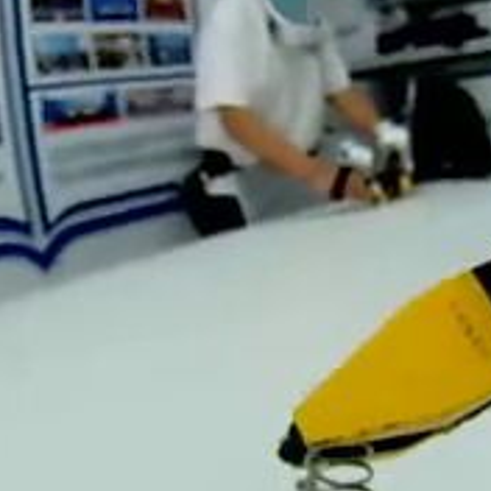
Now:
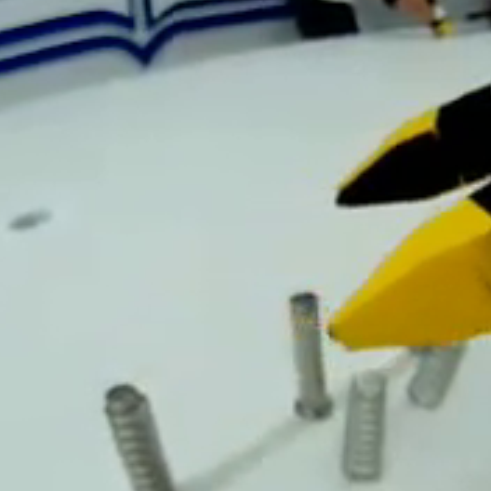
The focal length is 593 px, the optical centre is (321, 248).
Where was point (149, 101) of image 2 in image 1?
[51, 322]
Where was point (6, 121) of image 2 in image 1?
out of view
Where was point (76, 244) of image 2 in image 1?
out of view
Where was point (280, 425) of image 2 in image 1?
out of view
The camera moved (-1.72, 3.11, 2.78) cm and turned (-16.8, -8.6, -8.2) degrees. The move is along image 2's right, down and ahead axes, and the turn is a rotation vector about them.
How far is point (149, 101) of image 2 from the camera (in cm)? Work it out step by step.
Same point in image 1: (51, 322)
Lens distortion: too large to triangulate
Estimated depth ≈ 84.6 cm
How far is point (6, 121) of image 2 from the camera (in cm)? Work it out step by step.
Same point in image 1: out of view, so can't triangulate
Estimated depth ≈ 84.7 cm
